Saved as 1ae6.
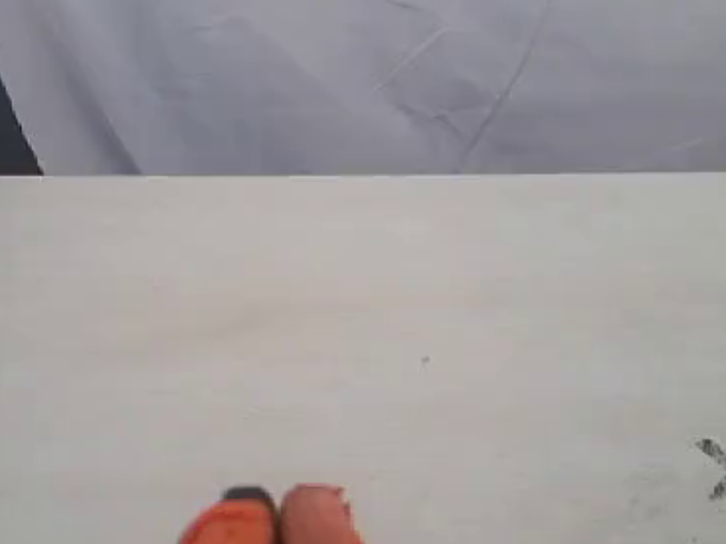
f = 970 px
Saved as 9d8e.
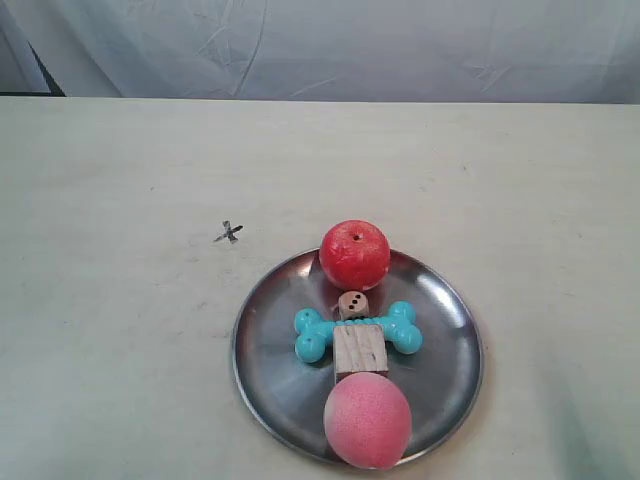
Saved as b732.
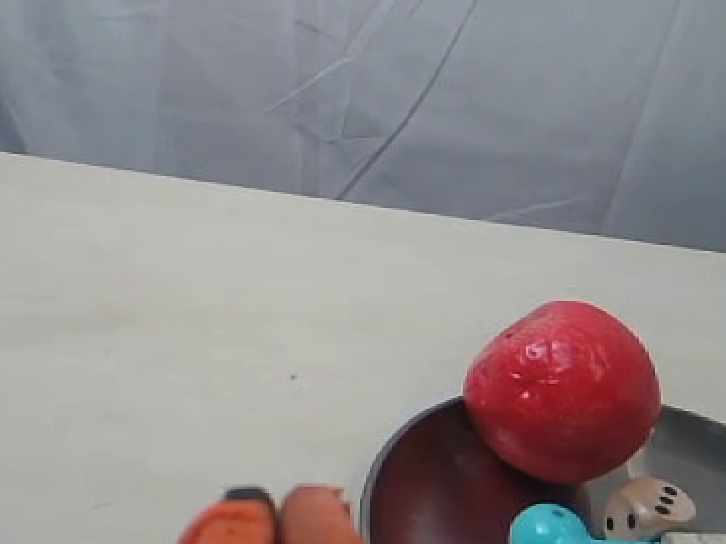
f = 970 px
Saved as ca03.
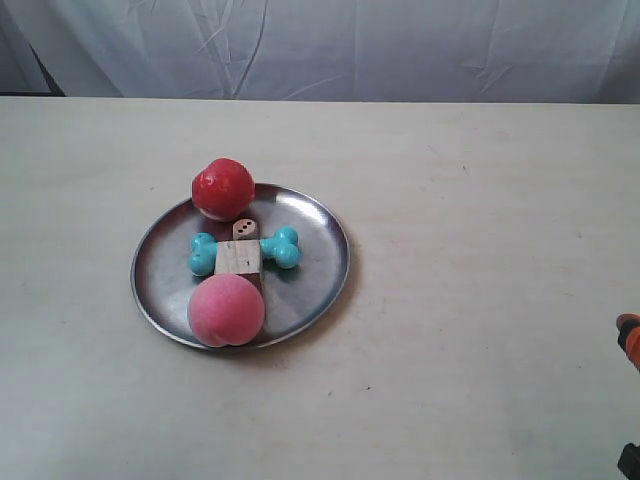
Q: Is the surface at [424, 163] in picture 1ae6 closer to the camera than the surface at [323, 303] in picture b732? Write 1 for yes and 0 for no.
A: 0
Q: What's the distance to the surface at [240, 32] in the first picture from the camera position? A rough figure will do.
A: 0.78 metres
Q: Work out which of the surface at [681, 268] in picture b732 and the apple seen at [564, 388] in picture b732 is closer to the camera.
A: the apple seen at [564, 388] in picture b732
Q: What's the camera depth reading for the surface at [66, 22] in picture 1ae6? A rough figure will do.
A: 0.79 metres
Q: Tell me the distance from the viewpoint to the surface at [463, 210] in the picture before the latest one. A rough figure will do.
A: 0.88 metres
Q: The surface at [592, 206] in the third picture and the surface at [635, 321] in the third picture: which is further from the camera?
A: the surface at [592, 206] in the third picture
